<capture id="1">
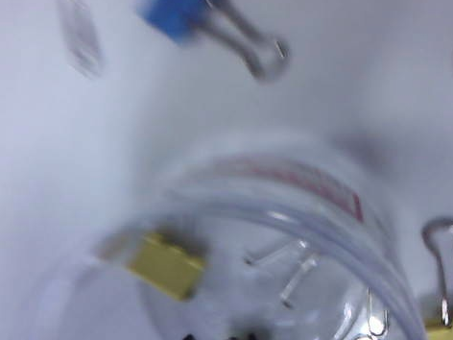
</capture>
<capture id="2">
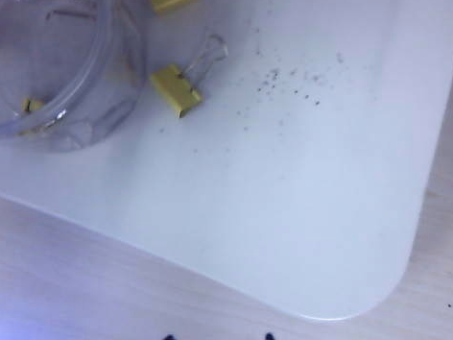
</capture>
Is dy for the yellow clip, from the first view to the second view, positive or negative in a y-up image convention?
Positive.

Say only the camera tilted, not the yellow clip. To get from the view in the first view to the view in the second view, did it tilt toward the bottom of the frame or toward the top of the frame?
Toward the bottom of the frame.

